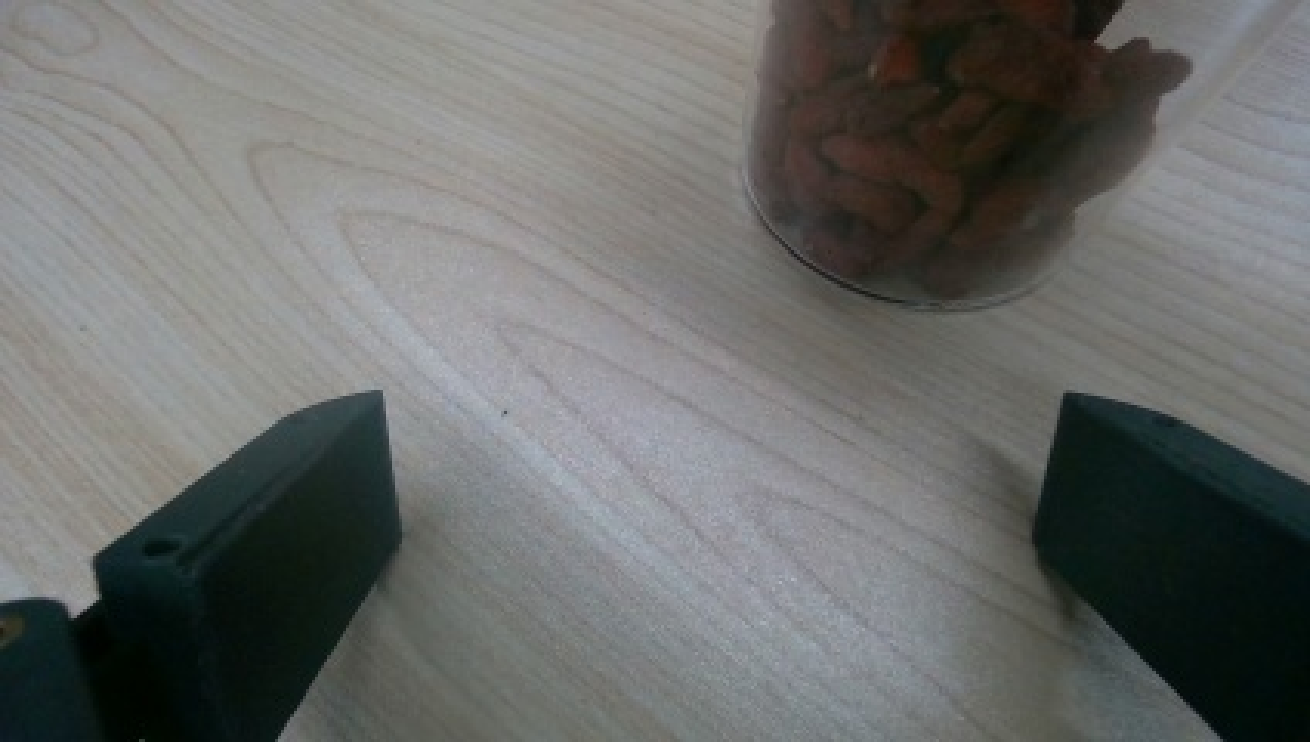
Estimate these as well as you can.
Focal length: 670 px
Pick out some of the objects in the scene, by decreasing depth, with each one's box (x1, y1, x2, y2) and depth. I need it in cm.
- dried red berry: [803, 226, 874, 281], 10.1 cm
- dried red berry: [782, 139, 834, 216], 9.4 cm
- dried red berry: [877, 210, 955, 272], 9.0 cm
- dried red berry: [828, 176, 918, 235], 8.9 cm
- dried red berry: [788, 77, 868, 139], 8.5 cm
- dried red berry: [949, 179, 1047, 250], 8.4 cm
- dried red berry: [822, 136, 964, 216], 8.3 cm
- clear plastic cup: [745, 0, 1298, 309], 8.1 cm
- dried red berry: [908, 117, 964, 170], 7.9 cm
- dried red berry: [843, 83, 939, 136], 7.8 cm
- dried red berry: [958, 105, 1047, 167], 7.5 cm
- dried red berry: [936, 90, 998, 133], 7.4 cm
- dried red berry: [871, 34, 924, 87], 7.3 cm
- dried red berry: [949, 22, 1081, 108], 6.8 cm

